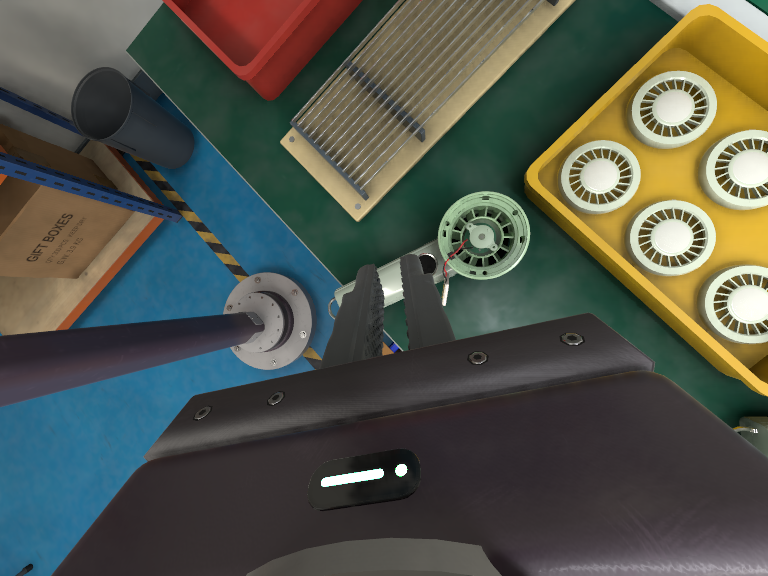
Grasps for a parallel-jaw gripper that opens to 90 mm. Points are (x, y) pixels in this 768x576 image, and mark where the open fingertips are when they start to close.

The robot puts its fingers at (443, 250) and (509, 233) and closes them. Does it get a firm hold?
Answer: No

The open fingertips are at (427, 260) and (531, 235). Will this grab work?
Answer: Yes

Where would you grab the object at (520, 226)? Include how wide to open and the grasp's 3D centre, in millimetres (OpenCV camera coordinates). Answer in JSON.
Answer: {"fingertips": [[435, 212], [518, 276]], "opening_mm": 84, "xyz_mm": [74, -36, 234]}

